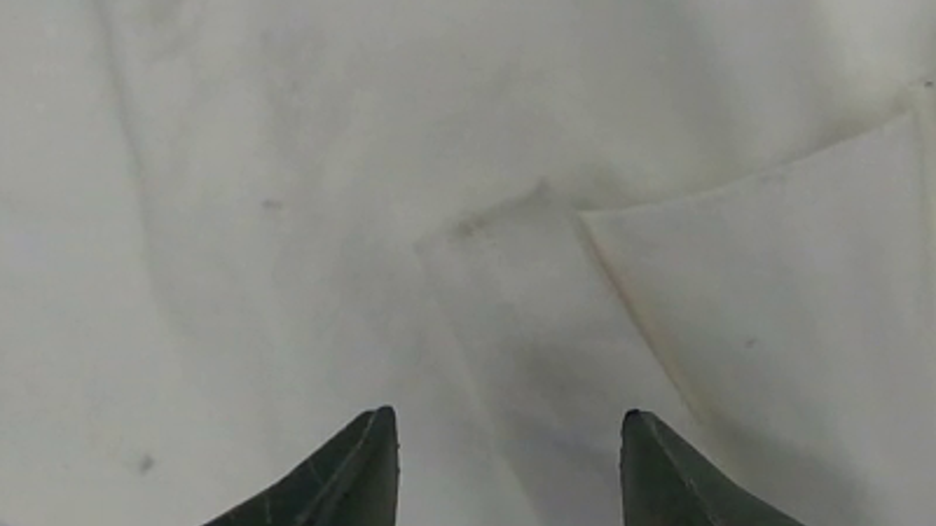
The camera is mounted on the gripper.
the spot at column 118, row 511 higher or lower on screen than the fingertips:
lower
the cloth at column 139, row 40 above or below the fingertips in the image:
above
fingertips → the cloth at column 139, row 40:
113 mm
